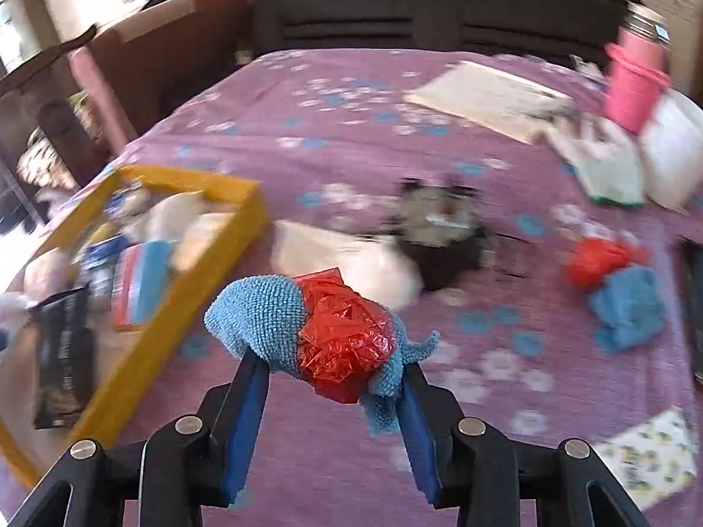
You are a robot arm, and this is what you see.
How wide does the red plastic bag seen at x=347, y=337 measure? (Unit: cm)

A grasp on the red plastic bag seen at x=347, y=337 requires a jaw opening of about 2.9 cm.

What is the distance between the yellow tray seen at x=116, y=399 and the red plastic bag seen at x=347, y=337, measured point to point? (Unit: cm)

Between the yellow tray seen at x=116, y=399 and the red plastic bag seen at x=347, y=337, the distance is 19.6 cm.

